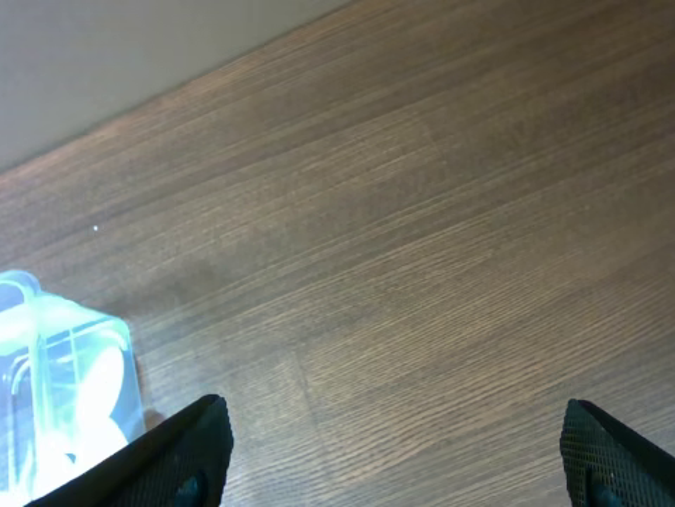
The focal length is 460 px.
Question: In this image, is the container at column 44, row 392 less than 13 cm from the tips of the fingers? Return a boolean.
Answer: false

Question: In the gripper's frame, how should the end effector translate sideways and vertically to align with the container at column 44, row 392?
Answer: 19.9 cm to the left, 10.7 cm down

